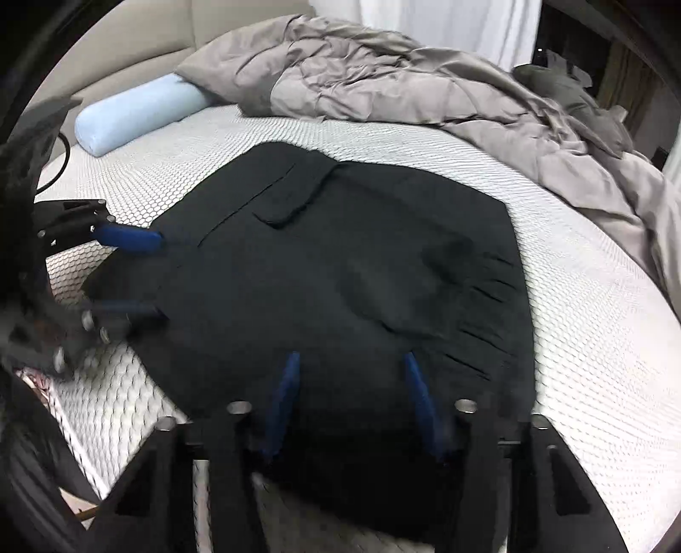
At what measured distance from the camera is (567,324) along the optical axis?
19.2 cm

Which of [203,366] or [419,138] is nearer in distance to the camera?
[203,366]

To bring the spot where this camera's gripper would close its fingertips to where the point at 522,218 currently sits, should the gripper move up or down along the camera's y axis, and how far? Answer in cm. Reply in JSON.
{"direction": "up", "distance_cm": 14.0}

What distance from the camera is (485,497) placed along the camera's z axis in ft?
0.129

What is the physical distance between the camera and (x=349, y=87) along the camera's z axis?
0.484 metres

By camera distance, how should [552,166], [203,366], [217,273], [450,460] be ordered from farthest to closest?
[552,166], [217,273], [203,366], [450,460]

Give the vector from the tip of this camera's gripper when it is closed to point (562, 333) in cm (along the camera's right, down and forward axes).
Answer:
(20.2, 0.3, 5.7)

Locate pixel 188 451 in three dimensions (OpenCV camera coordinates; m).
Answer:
(-0.051, 0.051, 0.060)

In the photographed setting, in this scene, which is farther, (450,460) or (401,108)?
(401,108)

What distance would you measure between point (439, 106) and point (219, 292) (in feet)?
1.962

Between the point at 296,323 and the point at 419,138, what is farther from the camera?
the point at 419,138

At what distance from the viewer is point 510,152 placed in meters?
0.421

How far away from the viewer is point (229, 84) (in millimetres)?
526

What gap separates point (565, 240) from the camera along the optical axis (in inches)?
11.05

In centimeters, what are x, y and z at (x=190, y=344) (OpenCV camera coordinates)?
(-10.6, 3.5, 15.0)

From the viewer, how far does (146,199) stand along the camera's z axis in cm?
28.1

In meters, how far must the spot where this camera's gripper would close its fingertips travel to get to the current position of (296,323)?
0.045

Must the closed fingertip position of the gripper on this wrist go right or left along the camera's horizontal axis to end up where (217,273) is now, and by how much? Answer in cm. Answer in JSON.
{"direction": "left", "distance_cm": 9.9}

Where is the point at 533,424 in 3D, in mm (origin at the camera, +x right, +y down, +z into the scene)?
(60, 43, 61)

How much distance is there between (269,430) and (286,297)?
0.105m

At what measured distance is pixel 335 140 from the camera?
415mm

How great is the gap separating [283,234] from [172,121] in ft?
2.478

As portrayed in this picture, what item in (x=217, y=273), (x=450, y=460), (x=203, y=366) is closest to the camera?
(x=450, y=460)

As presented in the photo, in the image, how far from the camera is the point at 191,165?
343mm

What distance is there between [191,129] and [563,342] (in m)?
0.810

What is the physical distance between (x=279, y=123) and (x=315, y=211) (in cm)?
40.9

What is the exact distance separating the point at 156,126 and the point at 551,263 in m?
0.966
